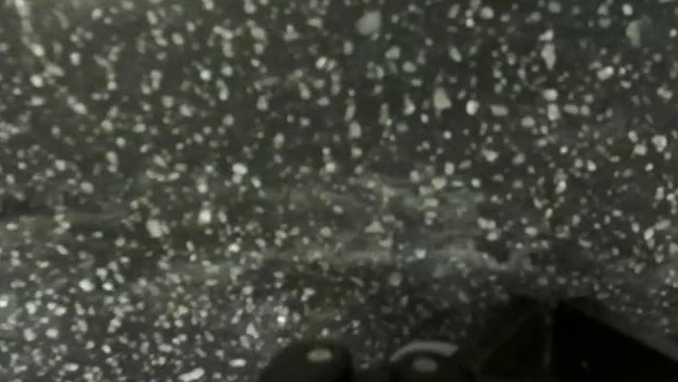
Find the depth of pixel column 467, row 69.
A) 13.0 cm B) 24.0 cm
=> A
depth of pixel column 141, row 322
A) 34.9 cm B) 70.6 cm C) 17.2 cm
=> C
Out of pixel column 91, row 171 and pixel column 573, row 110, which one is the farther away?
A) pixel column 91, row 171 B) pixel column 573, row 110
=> A
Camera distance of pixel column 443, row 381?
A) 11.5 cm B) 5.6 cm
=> A
